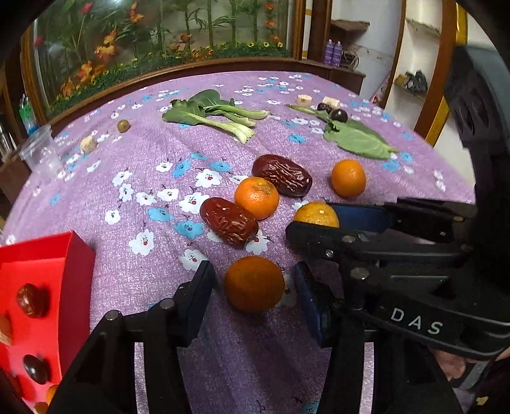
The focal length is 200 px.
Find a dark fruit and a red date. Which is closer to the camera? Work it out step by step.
Dark fruit: pixel (340, 115), depth ≈ 26.4 cm
Red date: pixel (236, 226), depth ≈ 12.3 cm
Comparison: 12.3 < 26.4
Answer: red date
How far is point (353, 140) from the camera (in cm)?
23.2
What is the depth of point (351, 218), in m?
0.130
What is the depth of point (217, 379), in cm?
8.1
